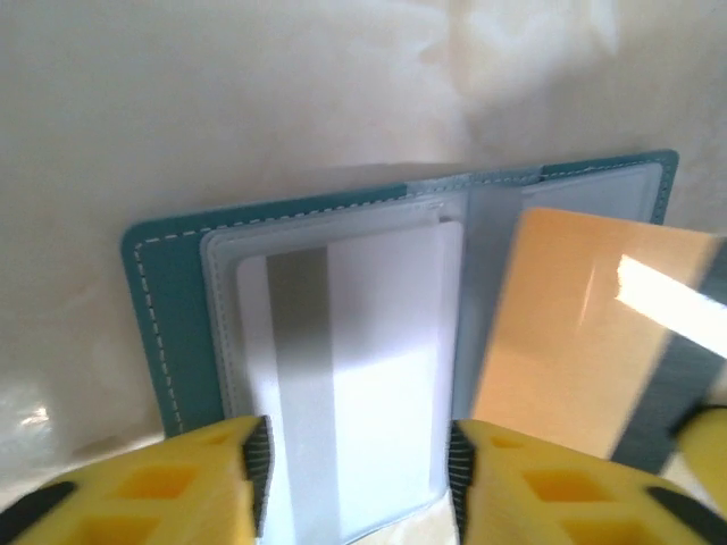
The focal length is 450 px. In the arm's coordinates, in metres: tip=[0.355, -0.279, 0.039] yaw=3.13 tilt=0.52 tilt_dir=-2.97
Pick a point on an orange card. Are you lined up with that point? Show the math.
Orange card: pixel (567, 328)
Going straight down, the gripper lands at: (330, 404)
Offset right in the image ≈ 0.050 m
Offset up in the image ≈ 0.019 m
Image right, in the arm's axes = (cos(yaw), sin(yaw)) = (cos(3.13), sin(3.13)) = (-1.000, 0.012)
Image up, in the arm's axes = (-sin(yaw), cos(yaw)) = (-0.012, -1.000)
Move = offset right × image right + offset up × image up = 0.050 × (-1.000, 0.012) + 0.019 × (-0.012, -1.000) = (-0.050, -0.018) m
Target = tip + move = (0.355, -0.279) + (-0.050, -0.018) = (0.305, -0.297) m
Length of the move = √((-0.050)² + (-0.018)²) = 0.053 m
Lined up (within 0.02 m)? 0.053 ≥ 0.02, so no
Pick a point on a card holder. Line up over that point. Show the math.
Card holder: pixel (163, 328)
Going straight down, the gripper lands at: (330, 404)
Offset right in the image ≈ -0.032 m
Offset up in the image ≈ 0.026 m
Image right, in the arm's axes = (cos(yaw), sin(yaw)) = (cos(3.13), sin(3.13)) = (-1.000, 0.012)
Image up, in the arm's axes = (-sin(yaw), cos(yaw)) = (-0.012, -1.000)
Move = offset right × image right + offset up × image up = -0.032 × (-1.000, 0.012) + 0.026 × (-0.012, -1.000) = (0.032, -0.026) m
Target = tip + move = (0.355, -0.279) + (0.032, -0.026) = (0.387, -0.305) m
Length of the move = √(0.032² + (-0.026)²) = 0.041 m
Lined up to begin with (within 0.02 m)? 0.041 ≥ 0.02, so no
